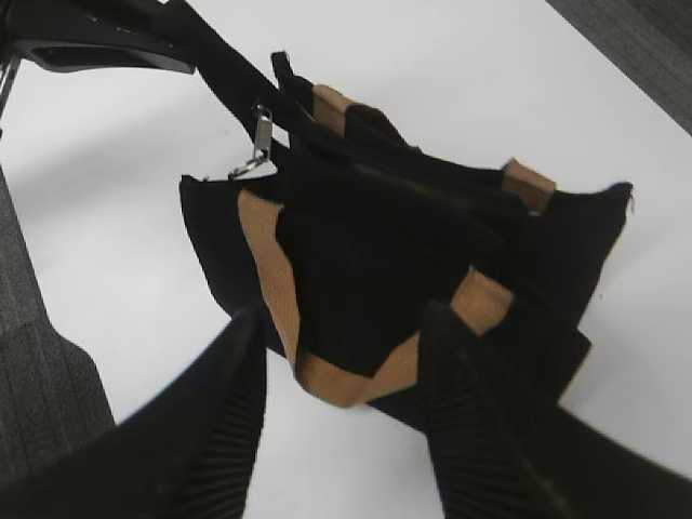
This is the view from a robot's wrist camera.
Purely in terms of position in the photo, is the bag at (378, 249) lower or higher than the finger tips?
higher
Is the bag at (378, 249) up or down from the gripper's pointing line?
down
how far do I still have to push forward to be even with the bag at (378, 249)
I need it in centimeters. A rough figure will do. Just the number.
16
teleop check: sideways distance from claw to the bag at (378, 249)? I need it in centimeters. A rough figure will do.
2 right
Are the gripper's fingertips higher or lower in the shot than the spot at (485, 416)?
higher
